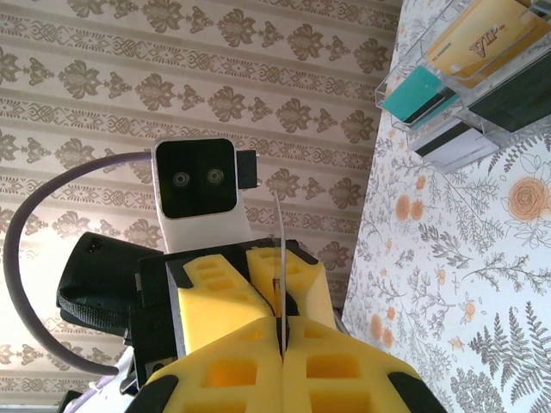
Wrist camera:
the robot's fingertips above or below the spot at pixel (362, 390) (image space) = above
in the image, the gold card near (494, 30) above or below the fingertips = above
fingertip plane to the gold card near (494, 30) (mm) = 233
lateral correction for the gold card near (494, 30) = right
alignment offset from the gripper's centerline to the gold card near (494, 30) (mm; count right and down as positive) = 176, -87
